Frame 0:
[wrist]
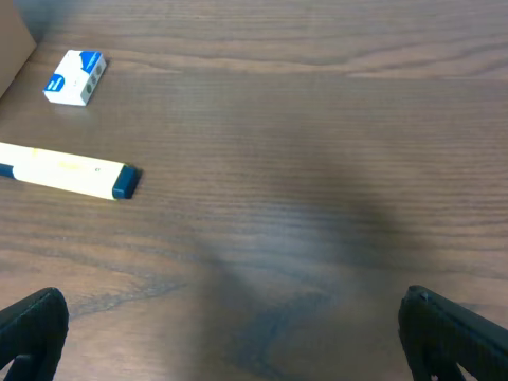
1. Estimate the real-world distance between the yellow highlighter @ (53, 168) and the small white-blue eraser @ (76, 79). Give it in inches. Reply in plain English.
3.5 inches
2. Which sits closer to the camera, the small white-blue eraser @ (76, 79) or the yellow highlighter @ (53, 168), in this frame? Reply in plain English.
The nearer one is the yellow highlighter.
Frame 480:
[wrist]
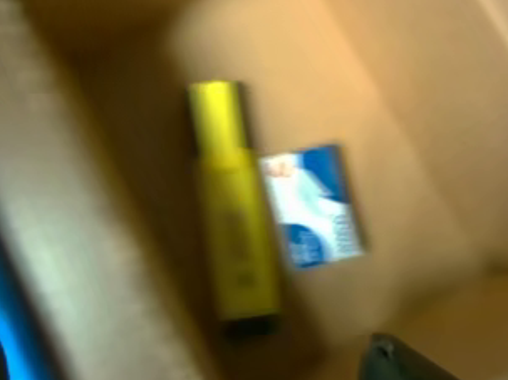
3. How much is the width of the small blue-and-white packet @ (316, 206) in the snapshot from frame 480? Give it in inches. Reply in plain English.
I'd estimate 1.3 inches.
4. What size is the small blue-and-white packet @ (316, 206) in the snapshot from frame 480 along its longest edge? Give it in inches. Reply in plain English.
About 2.0 inches, I think.
